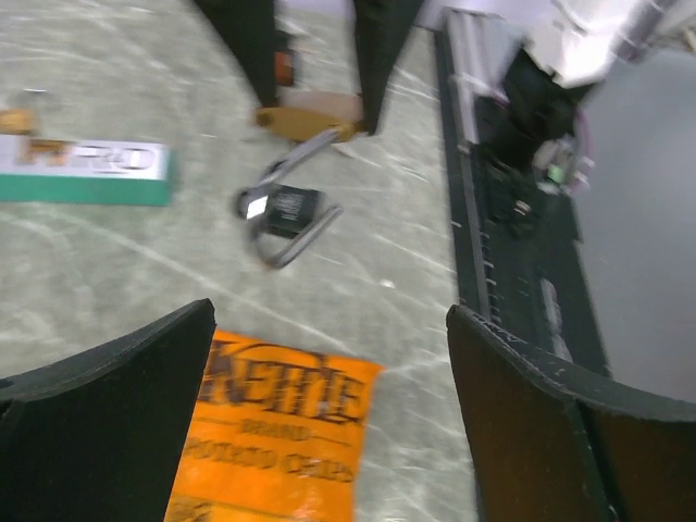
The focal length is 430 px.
farther-by the point at (611, 125) vs the point at (317, 136) (inches) = 15.6
the teal box seen at (88, 188) range from camera (inches) = 15.8
the point at (500, 452) or the point at (432, 410) in front = point at (500, 452)
the point at (387, 486) observed depth (inches) = 13.8
depth of the point at (445, 446) (inches) = 14.7
the point at (336, 348) distance from lens (inches) = 15.6
